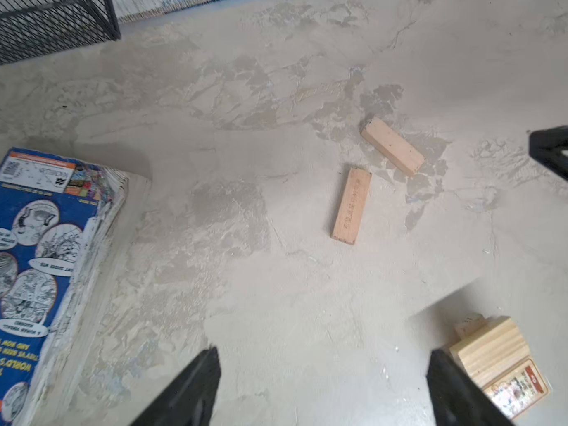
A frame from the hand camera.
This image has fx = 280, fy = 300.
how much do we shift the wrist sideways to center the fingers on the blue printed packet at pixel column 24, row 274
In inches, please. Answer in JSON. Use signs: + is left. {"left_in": 9.9}
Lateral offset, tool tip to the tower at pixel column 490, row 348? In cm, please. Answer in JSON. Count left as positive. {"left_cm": -14.4}
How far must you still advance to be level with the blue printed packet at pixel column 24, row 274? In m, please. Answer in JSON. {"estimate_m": 0.117}
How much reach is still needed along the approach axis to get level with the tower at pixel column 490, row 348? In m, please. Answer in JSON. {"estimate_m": 0.088}
